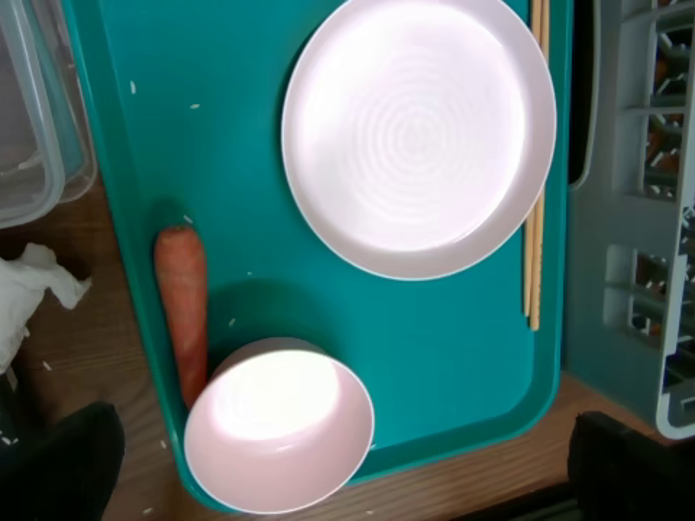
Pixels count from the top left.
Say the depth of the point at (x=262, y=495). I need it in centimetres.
Its depth is about 31.6 cm.

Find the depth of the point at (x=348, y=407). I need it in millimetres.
Approximately 325 mm.

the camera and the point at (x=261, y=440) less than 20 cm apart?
No.

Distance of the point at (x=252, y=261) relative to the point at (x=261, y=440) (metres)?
Roughly 0.130 m in a straight line.

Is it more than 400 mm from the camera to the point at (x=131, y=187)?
No.

